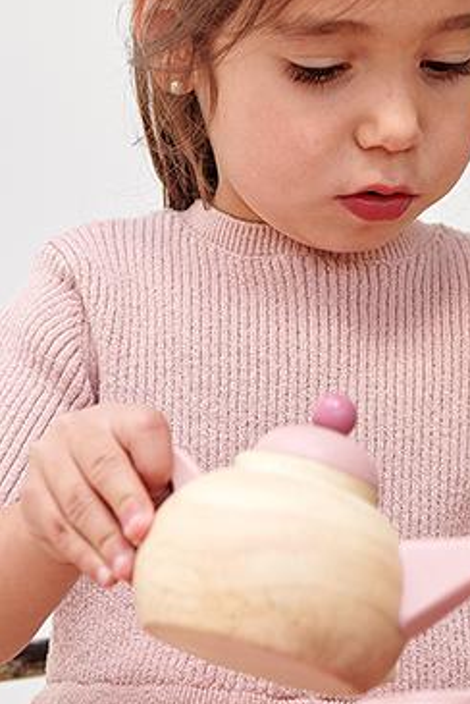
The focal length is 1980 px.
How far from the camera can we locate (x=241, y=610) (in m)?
0.58

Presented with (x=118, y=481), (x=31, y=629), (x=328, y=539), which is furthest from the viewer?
(x=31, y=629)

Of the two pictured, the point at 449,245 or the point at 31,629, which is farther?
the point at 449,245

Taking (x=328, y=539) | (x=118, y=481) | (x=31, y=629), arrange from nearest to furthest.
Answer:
(x=328, y=539) < (x=118, y=481) < (x=31, y=629)

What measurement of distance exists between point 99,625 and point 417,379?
23 cm

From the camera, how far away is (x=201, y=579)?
58 cm

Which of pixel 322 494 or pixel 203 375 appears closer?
pixel 322 494

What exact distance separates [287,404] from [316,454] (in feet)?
1.68

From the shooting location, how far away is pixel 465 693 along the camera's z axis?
0.61 m

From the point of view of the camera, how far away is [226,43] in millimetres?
1053

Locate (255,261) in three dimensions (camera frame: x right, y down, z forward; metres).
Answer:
(0.01, -0.05, 1.17)

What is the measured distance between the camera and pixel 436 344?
1164mm

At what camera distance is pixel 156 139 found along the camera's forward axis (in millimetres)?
1255

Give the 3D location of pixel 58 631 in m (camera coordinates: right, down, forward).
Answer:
(-0.10, 0.16, 1.15)

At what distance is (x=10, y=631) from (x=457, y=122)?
1.12ft

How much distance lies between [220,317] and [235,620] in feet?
1.91

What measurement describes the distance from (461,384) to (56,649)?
11.0 inches

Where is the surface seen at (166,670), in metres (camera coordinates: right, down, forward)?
(-0.04, 0.17, 1.06)

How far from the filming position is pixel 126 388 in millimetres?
1131

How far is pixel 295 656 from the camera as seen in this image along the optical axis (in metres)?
0.58

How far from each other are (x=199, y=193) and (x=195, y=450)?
0.20 meters

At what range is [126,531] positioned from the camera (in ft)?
2.30

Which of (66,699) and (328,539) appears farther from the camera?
(66,699)
